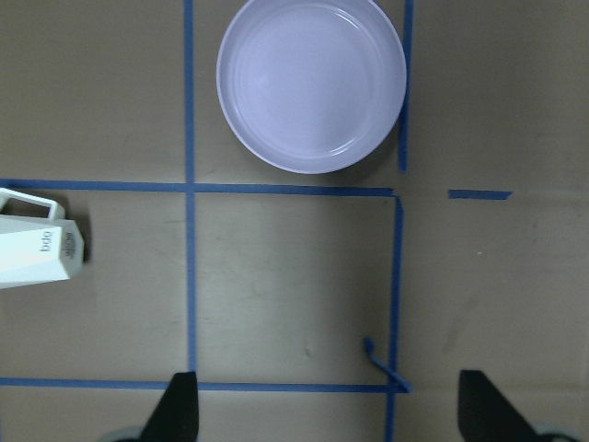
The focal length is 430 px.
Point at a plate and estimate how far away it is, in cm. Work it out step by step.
Pixel: (311, 73)
Endpoints: (217, 87), (405, 87)
Span in pixels = 405 - 217 = 188 px
Physical span: about 19.9 cm
Depth = focal length * physical span / span in pixels = 430 * 19.9 / 188 = 45.5 cm
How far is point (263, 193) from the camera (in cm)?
48.8
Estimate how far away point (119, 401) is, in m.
0.517
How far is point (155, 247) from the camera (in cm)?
49.4
